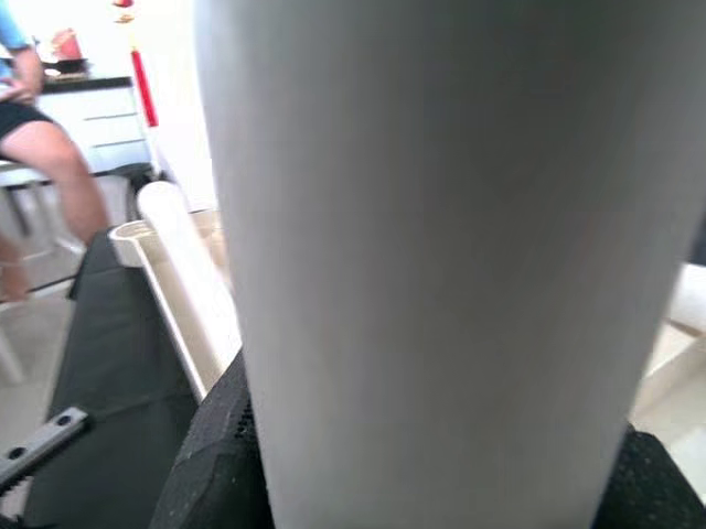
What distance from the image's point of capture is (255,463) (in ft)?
0.21

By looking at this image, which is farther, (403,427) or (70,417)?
(70,417)

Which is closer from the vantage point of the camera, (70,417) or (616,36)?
(616,36)

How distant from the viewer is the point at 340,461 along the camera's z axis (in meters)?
0.06

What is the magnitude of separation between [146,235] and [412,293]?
43.6cm

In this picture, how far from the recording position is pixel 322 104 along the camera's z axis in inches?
1.64

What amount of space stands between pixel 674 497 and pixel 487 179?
0.05 meters

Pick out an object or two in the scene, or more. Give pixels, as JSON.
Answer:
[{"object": "seated person", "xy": [39, 154]}]

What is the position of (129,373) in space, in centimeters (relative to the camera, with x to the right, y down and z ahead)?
(-18.1, 9.2, 36.1)

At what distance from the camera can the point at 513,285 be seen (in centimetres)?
4.6

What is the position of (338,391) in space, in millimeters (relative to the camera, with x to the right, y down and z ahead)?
(-2, 16, 54)

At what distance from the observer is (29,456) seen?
7.40 inches

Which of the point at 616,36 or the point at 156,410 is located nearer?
the point at 616,36

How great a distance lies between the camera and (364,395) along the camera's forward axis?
0.176ft

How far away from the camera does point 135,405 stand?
33.1 centimetres

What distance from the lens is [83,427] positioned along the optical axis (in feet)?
0.66

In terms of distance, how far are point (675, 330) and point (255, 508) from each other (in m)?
0.29

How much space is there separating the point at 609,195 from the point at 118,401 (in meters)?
0.37
